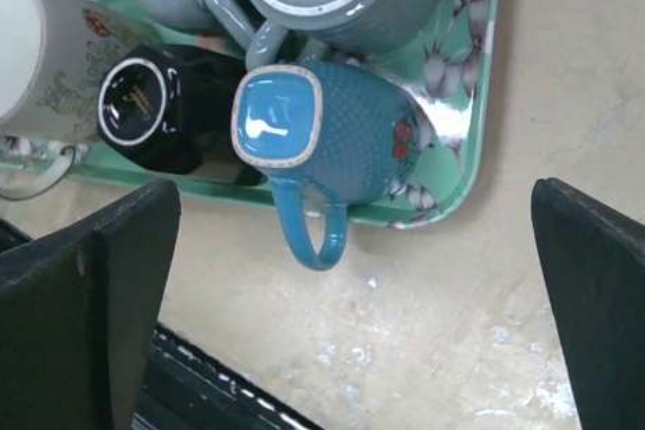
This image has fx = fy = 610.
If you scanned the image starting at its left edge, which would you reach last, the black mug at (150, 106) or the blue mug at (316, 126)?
the blue mug
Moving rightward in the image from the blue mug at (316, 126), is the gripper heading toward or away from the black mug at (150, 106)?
away from
